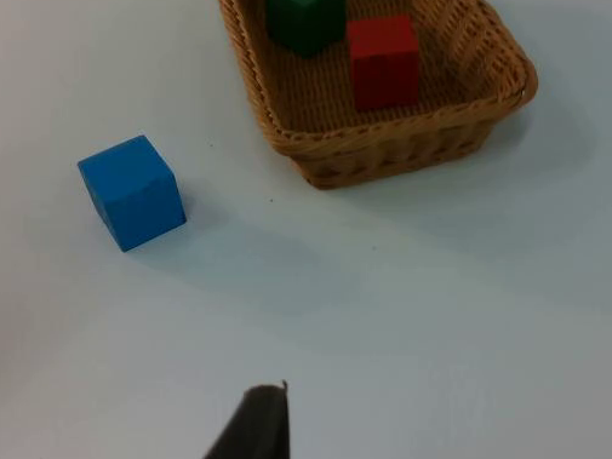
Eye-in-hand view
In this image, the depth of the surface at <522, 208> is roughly 20.3 inches.
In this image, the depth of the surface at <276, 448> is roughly 3.7 inches.
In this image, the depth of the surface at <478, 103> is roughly 19.2 inches.
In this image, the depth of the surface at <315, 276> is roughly 19.2 inches.
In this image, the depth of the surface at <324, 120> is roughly 22.6 inches.
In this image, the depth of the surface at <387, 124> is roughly 19.0 inches.
